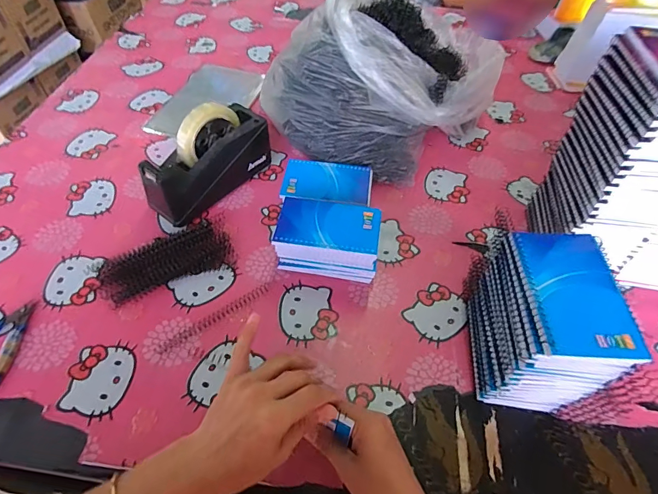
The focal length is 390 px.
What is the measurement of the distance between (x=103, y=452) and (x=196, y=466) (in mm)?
170

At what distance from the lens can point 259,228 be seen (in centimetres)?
60.8

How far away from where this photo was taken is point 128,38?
98.0cm

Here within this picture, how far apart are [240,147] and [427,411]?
45.5 centimetres

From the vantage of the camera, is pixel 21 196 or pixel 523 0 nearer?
pixel 21 196

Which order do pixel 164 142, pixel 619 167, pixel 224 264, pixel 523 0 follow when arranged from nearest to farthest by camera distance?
pixel 619 167, pixel 224 264, pixel 164 142, pixel 523 0

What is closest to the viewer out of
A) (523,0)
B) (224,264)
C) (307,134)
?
(224,264)

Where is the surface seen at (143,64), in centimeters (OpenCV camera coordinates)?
(-43.1, -42.4, 90.0)

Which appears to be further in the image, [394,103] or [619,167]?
[394,103]

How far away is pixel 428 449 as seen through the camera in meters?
0.428

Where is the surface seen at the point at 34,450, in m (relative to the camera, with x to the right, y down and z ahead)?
(-0.310, 0.213, 0.415)

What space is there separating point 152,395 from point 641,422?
558 millimetres

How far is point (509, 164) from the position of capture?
2.374 feet

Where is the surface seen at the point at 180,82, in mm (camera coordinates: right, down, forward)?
(-328, -362, 854)

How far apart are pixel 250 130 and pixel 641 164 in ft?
1.651

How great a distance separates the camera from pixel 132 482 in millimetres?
319

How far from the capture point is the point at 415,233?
23.99 inches

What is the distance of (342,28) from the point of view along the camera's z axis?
559 millimetres

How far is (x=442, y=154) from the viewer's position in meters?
0.733

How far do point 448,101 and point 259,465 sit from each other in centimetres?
57.4

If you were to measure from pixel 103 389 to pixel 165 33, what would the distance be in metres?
0.928

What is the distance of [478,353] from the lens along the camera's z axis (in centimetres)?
47.4

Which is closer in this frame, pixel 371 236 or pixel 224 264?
pixel 371 236
